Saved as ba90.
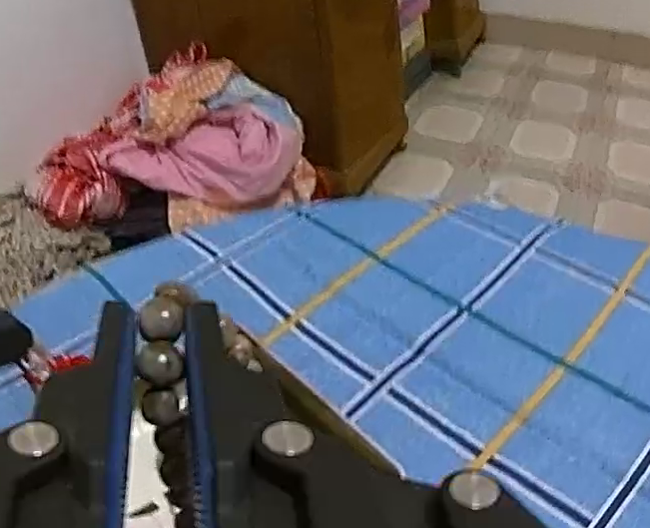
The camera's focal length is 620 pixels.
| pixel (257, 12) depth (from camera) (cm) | 123.3 |
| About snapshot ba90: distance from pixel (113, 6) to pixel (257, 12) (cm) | 39.1 |
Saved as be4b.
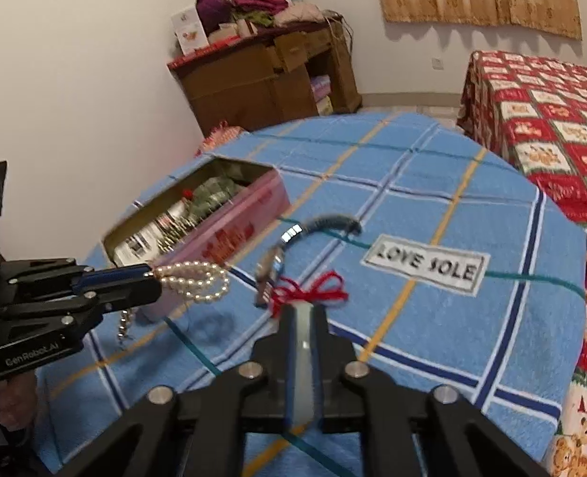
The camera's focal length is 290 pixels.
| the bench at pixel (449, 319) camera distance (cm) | 15.8 |
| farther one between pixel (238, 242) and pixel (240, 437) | pixel (238, 242) |
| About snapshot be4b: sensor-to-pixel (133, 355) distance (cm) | 21.3 |
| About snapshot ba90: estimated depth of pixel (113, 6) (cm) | 132.9 |
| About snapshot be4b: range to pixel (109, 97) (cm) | 100.8 |
